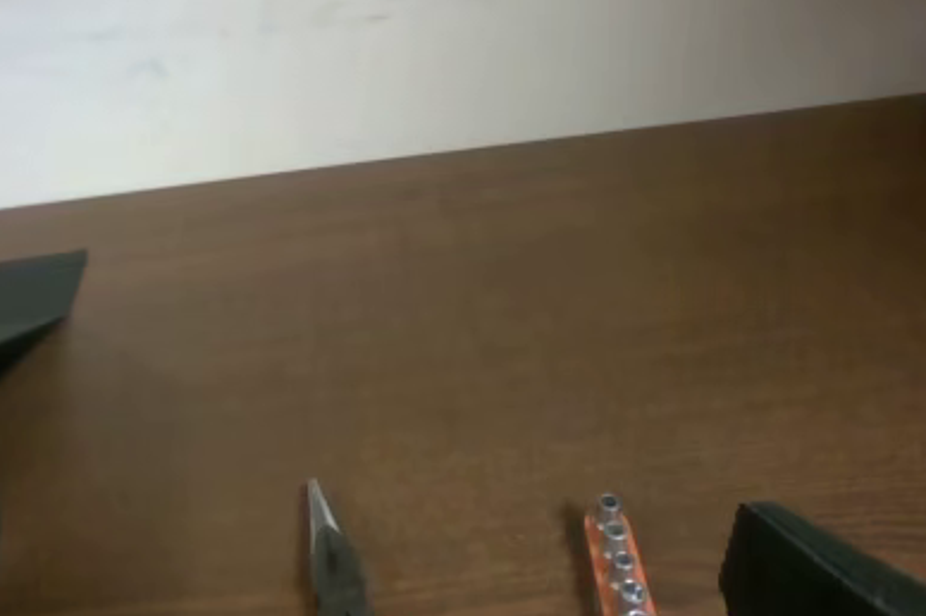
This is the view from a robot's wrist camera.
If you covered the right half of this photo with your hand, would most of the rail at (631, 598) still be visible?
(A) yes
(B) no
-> B
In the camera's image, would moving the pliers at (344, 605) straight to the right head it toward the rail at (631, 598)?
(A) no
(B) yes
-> B
